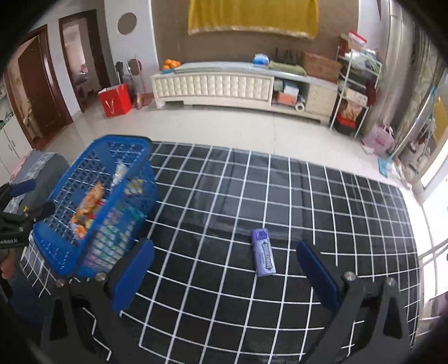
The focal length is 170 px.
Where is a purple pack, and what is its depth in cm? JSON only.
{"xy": [263, 251], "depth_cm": 25.6}
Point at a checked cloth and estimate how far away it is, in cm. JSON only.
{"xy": [335, 209], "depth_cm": 32.0}
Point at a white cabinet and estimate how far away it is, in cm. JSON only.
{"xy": [218, 87], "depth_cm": 133.2}
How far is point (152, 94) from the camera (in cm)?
178.0
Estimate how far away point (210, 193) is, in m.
0.355
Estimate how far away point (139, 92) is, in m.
1.733
